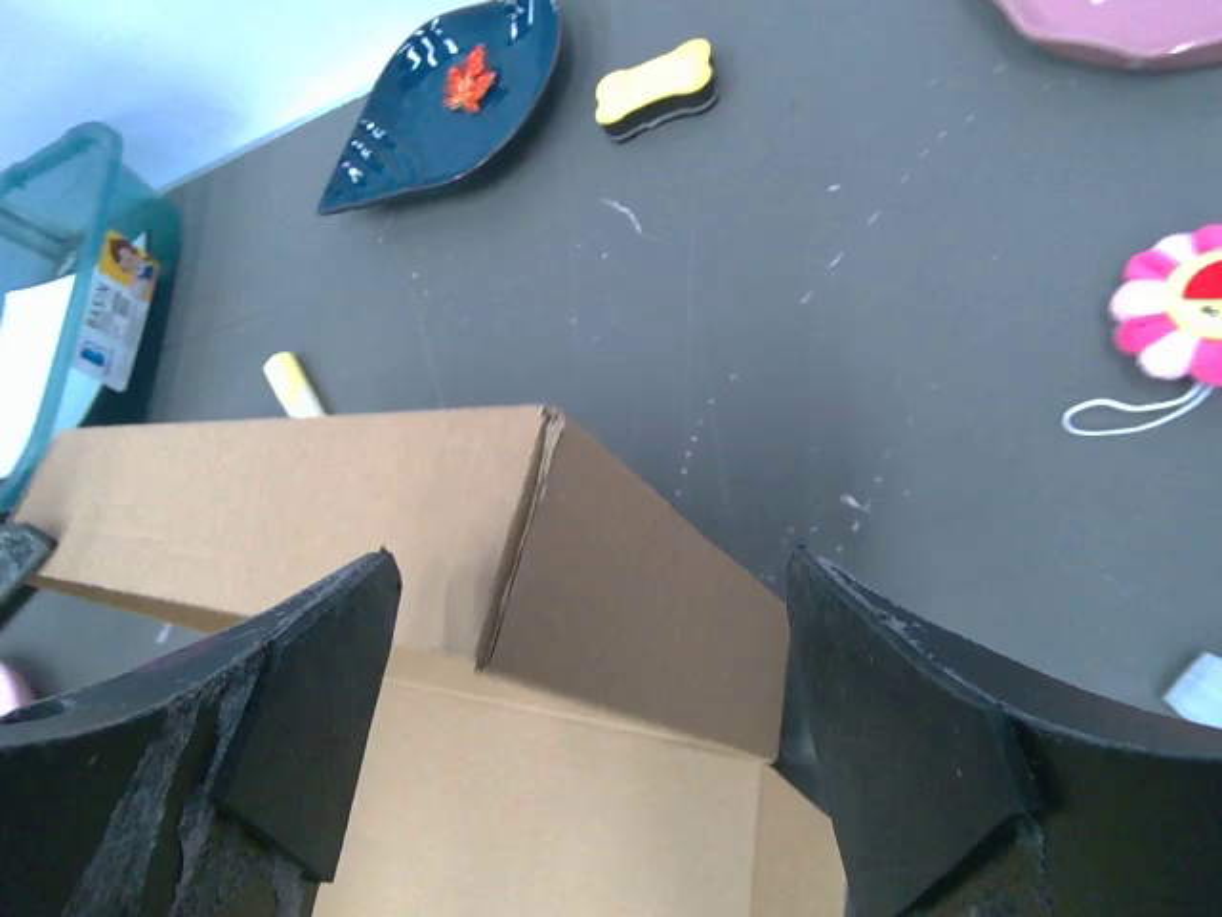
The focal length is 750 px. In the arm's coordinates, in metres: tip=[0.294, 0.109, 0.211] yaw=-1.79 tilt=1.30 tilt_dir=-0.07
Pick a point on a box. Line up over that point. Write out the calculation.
Box: at (575, 734)
Where the gripper would land: (826, 672)
Error right in the image ≈ -0.119 m
Error up in the image ≈ -0.022 m
Image right, in the arm's axes = (cos(yaw), sin(yaw)) = (cos(-1.79), sin(-1.79)) = (-0.217, -0.976)
Image up, in the arm's axes = (-sin(yaw), cos(yaw)) = (0.976, -0.217)
Move = error right × image right + error up × image up = -0.119 × (-0.217, -0.976) + (-0.022) × (0.976, -0.217) = (0.004, 0.121) m
Target = tip + move = (0.294, 0.109) + (0.004, 0.121) = (0.298, 0.230) m
Distance to move = √(0.004² + 0.121²) = 0.121 m
Lined up before the move (within 0.02 m)? 0.121 ≥ 0.02, so no
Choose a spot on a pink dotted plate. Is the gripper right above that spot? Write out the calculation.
Pink dotted plate: at (1114, 33)
Where the gripper would land: (826, 672)
Error right in the image ≈ 0.156 m
Error up in the image ≈ 0.252 m
Image right, in the arm's axes = (cos(yaw), sin(yaw)) = (cos(-1.79), sin(-1.79)) = (-0.217, -0.976)
Image up, in the arm's axes = (-sin(yaw), cos(yaw)) = (0.976, -0.217)
Move = error right × image right + error up × image up = 0.156 × (-0.217, -0.976) + 0.252 × (0.976, -0.217) = (0.212, -0.207) m
Target = tip + move = (0.294, 0.109) + (0.212, -0.207) = (0.506, -0.098) m
Distance to move = √(0.212² + (-0.207)²) = 0.296 m
Lined up (within 0.02 m)? 0.296 ≥ 0.02, so no
